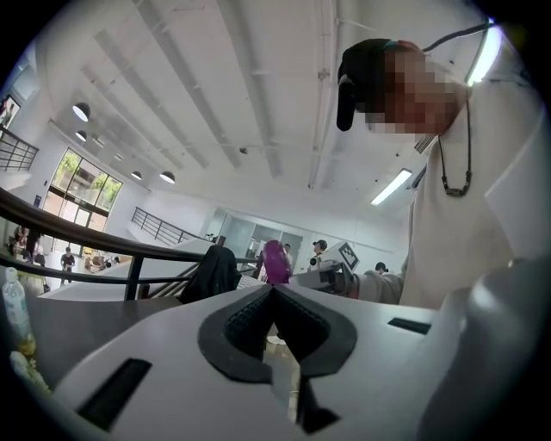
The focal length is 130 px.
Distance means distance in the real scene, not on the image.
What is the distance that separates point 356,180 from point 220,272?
10.813ft

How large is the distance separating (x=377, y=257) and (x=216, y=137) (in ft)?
17.05

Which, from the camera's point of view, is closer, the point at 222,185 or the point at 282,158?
the point at 282,158

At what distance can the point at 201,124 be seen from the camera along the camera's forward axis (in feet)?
8.54

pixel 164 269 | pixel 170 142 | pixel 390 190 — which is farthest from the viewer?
pixel 170 142

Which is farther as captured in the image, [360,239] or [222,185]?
[222,185]

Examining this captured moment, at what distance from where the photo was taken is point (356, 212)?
3.21 m

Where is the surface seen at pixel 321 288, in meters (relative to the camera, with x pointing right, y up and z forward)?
(0.088, -0.126, 0.216)

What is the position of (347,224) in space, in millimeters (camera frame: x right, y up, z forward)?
(1951, -88, 3180)

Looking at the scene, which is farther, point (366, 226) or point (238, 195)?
point (238, 195)

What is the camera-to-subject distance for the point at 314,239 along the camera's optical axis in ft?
11.03

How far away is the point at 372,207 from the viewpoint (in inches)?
122.83

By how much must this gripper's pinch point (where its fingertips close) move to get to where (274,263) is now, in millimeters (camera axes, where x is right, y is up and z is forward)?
(-7, -21, 114)

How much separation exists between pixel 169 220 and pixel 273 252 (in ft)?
18.70

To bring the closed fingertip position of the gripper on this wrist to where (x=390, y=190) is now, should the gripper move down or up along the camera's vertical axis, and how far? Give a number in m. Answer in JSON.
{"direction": "up", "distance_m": 0.591}

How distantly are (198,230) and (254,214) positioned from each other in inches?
83.26

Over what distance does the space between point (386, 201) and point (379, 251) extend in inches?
51.45

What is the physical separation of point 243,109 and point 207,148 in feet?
6.34

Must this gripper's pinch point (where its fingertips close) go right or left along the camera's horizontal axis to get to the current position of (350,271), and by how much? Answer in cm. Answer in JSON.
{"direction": "right", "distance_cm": 15.8}

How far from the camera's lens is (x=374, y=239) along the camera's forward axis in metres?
2.88

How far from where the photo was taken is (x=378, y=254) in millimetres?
2761

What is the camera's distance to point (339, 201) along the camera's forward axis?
11.149 ft

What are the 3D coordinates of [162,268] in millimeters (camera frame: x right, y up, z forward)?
(-1704, -723, 1558)

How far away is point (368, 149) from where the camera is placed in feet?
6.28

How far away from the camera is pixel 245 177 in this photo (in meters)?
4.22

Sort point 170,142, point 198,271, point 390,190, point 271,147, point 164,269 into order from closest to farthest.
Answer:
point 198,271
point 164,269
point 390,190
point 271,147
point 170,142

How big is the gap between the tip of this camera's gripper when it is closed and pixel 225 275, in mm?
1020
